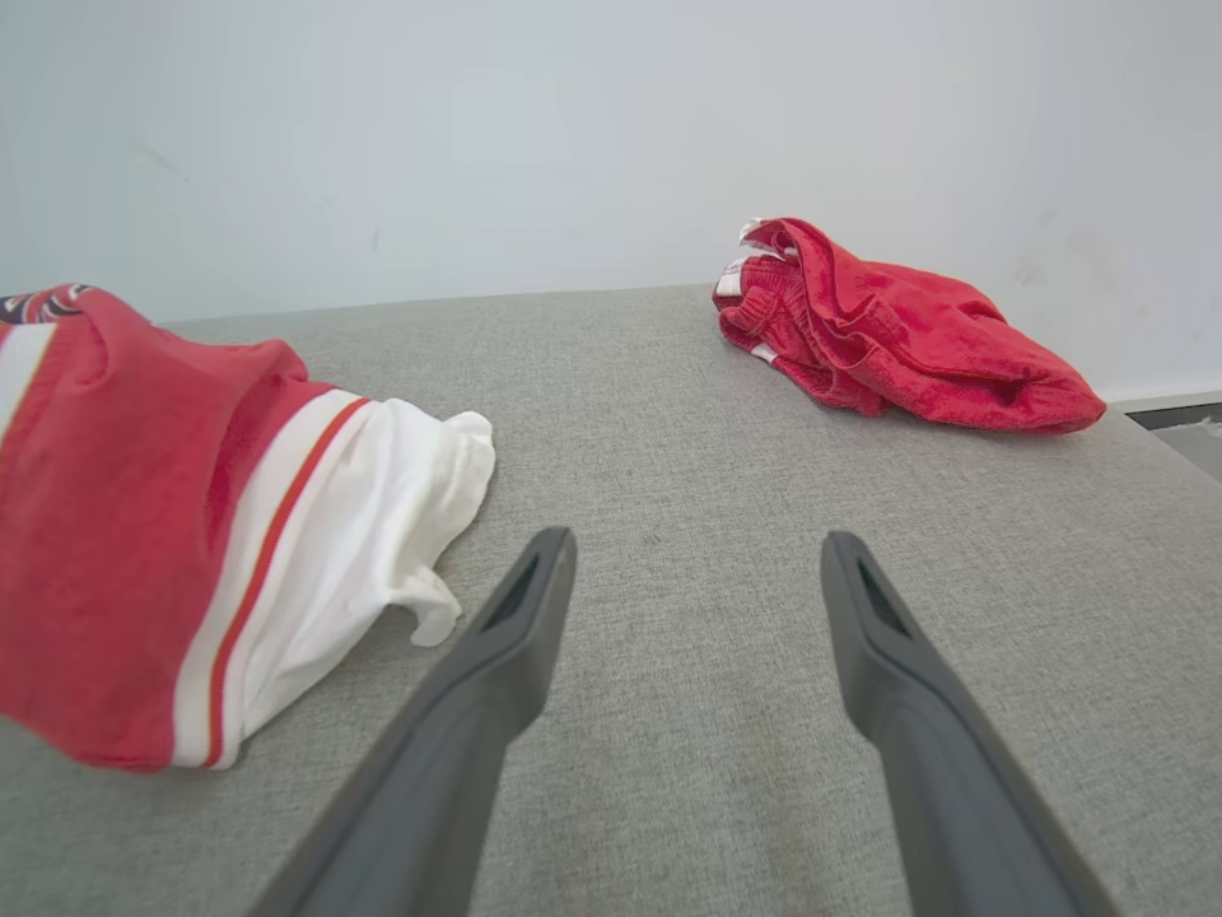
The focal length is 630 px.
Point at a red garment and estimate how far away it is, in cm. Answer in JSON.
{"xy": [878, 333], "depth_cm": 27.7}
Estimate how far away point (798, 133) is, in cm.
61.4
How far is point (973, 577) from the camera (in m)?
0.221
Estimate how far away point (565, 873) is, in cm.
14.6
